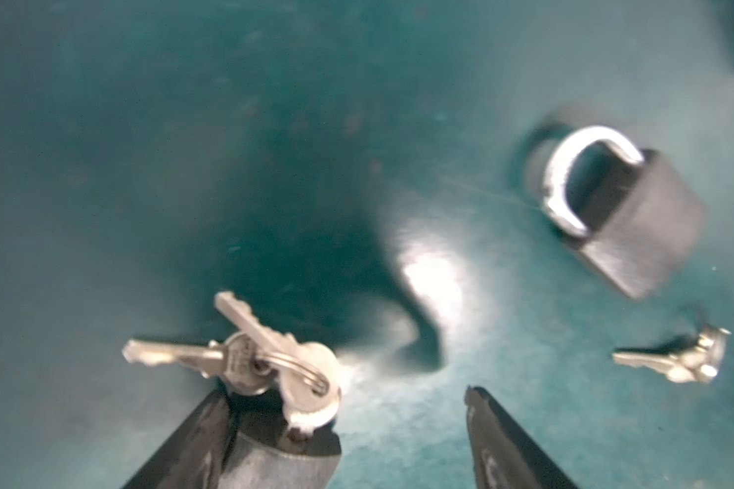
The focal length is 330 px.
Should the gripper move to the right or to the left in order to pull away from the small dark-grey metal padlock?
left

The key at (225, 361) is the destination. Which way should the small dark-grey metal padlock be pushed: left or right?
left

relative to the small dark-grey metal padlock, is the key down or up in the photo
down

